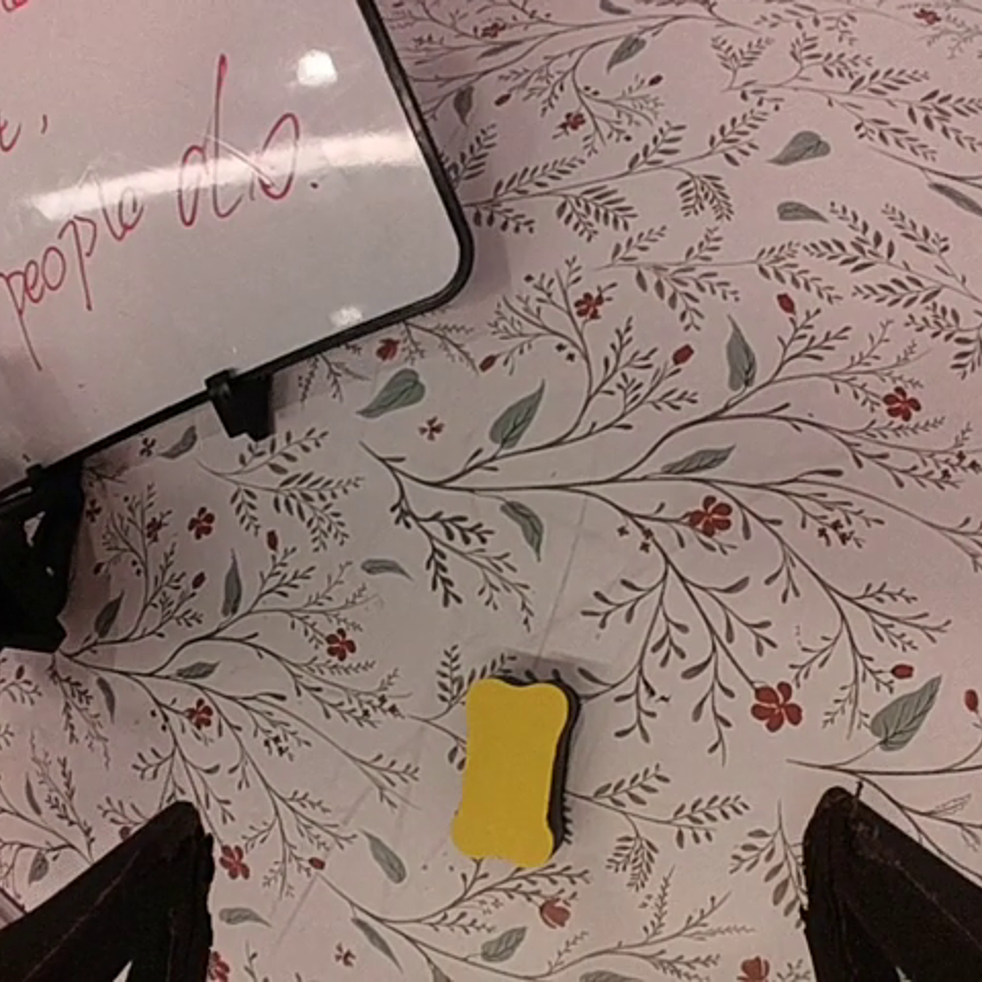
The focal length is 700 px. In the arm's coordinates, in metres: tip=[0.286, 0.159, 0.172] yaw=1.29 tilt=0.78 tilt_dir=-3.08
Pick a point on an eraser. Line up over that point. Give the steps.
Eraser: at (520, 725)
Spot straight below the gripper: (644, 746)
Gap right in the picture ≈ -0.042 m
Gap up in the picture ≈ 0.011 m
Picture right, in the arm's axes = (cos(yaw), sin(yaw)) = (cos(1.29), sin(1.29)) = (0.277, 0.961)
Picture up, in the arm's axes = (-sin(yaw), cos(yaw)) = (-0.961, 0.277)
Move = gap right · picture right + gap up · picture up = -0.042 · (0.277, 0.961) + 0.011 · (-0.961, 0.277) = (-0.022, -0.037) m
Target = tip + move = (0.286, 0.159) + (-0.022, -0.037) = (0.264, 0.122) m
Length of the move = √((-0.022)² + (-0.037)²) = 0.043 m
Lined up already (within 0.02 m)? 0.043 ≥ 0.02, so no
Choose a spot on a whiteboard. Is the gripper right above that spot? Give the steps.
Whiteboard: at (129, 199)
Spot straight below the gripper: (644, 746)
Gap right in the picture ≈ -0.193 m
Gap up in the picture ≈ 0.228 m
Picture right, in the arm's axes = (cos(yaw), sin(yaw)) = (cos(1.29), sin(1.29)) = (0.277, 0.961)
Picture up, in the arm's axes = (-sin(yaw), cos(yaw)) = (-0.961, 0.277)
Move = gap right · picture right + gap up · picture up = -0.193 · (0.277, 0.961) + 0.228 · (-0.961, 0.277) = (-0.273, -0.122) m
Target = tip + move = (0.286, 0.159) + (-0.273, -0.122) = (0.013, 0.037) m
Length of the move = √((-0.273)² + (-0.122)²) = 0.299 m
Lined up (within 0.02 m)? 0.299 ≥ 0.02, so no
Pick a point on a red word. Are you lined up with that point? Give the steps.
Red word: at (234, 174)
Spot straight below the gripper: (644, 746)
Gap right in the picture ≈ -0.136 m
Gap up in the picture ≈ 0.225 m
Picture right, in the arm's axes = (cos(yaw), sin(yaw)) = (cos(1.29), sin(1.29)) = (0.277, 0.961)
Picture up, in the arm's axes = (-sin(yaw), cos(yaw)) = (-0.961, 0.277)
Move = gap right · picture right + gap up · picture up = -0.136 · (0.277, 0.961) + 0.225 · (-0.961, 0.277) = (-0.254, -0.068) m
Target = tip + move = (0.286, 0.159) + (-0.254, -0.068) = (0.032, 0.091) m
Length of the move = √((-0.254)² + (-0.068)²) = 0.263 m
Lined up (within 0.02 m)? 0.263 ≥ 0.02, so no
